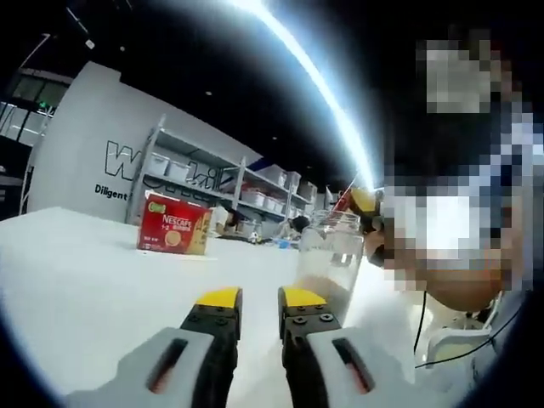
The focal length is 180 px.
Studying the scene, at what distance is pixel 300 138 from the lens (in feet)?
10.397

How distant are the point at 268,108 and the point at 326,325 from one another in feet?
9.387

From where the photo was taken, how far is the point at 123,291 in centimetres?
17.9

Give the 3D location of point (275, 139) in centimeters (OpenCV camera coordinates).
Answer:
(19.4, -130.1, 336.4)

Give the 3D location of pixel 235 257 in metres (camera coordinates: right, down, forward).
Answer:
(-0.127, 0.209, 0.709)

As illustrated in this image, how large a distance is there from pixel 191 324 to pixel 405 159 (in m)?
4.041

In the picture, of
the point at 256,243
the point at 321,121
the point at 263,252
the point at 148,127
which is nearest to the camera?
the point at 263,252

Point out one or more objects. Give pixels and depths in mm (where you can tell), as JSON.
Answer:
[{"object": "white counter", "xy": [76, 280]}, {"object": "cup", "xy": [330, 255], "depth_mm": 172}, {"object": "red coffee box", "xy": [174, 224], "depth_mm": 509}]

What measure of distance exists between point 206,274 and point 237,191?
93.85 inches

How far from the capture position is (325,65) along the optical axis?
1462mm

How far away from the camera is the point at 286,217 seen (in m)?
3.908

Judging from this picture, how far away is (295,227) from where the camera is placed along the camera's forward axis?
2653 mm

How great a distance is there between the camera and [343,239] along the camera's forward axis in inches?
6.78

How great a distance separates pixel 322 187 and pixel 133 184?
5099mm

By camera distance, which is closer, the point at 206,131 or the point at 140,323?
the point at 140,323

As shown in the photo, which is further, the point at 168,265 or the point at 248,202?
the point at 248,202

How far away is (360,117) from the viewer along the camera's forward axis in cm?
216.4

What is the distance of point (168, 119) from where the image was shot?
2337 mm
